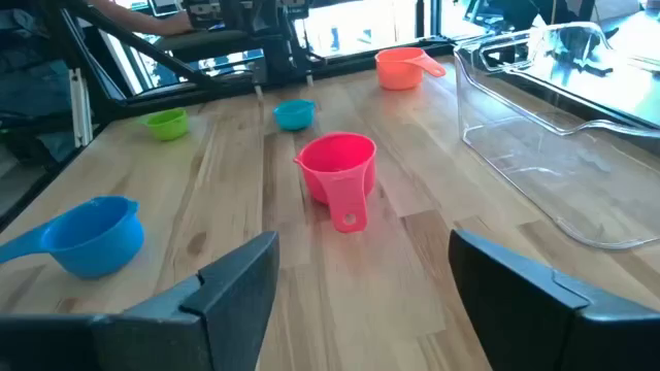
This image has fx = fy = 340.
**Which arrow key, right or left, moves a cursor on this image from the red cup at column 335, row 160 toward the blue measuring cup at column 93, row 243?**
left

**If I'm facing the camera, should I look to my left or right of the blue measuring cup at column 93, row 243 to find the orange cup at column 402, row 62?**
left

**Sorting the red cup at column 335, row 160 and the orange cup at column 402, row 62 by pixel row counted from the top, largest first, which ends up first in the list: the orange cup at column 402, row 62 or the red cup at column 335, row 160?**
the red cup

